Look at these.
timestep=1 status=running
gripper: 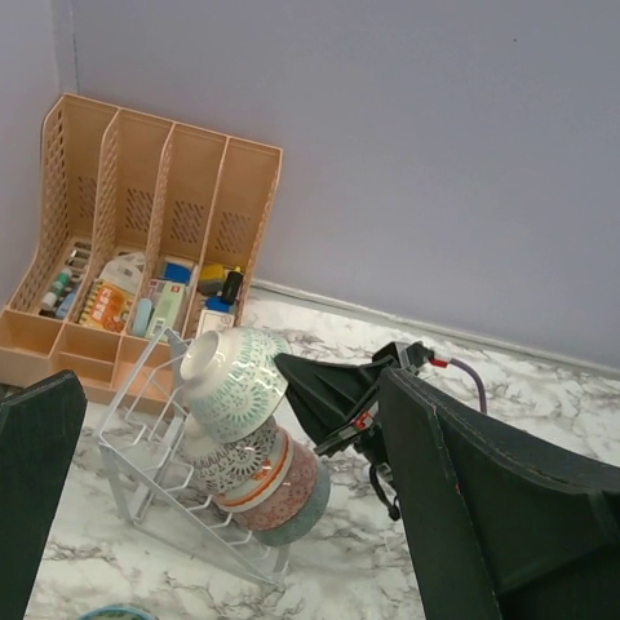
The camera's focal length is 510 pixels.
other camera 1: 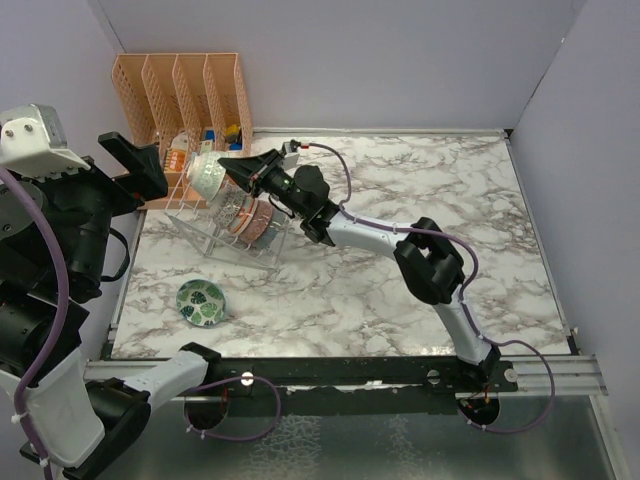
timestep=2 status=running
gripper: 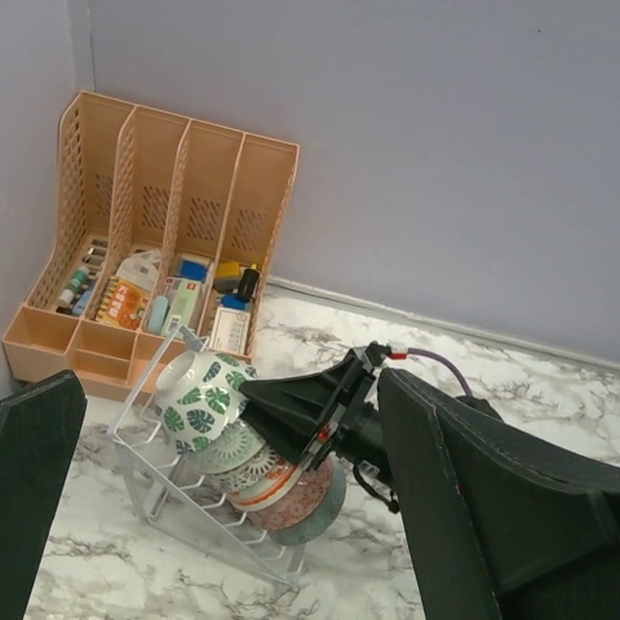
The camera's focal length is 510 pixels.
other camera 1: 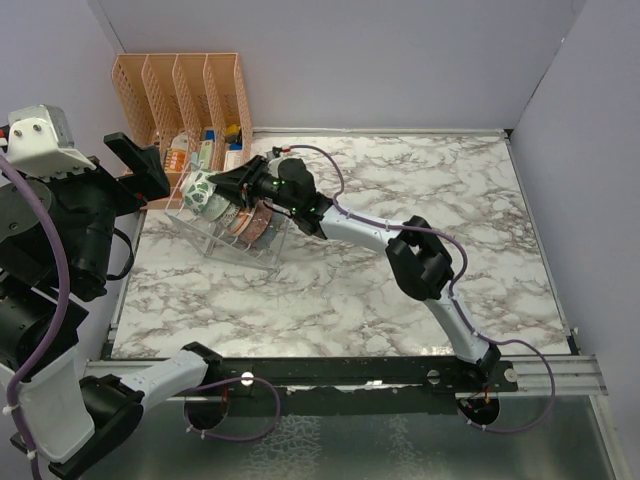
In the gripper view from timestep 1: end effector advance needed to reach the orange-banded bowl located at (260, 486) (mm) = 119
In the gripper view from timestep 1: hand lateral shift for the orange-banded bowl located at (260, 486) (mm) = right 13
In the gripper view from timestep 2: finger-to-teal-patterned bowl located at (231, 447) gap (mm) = 356
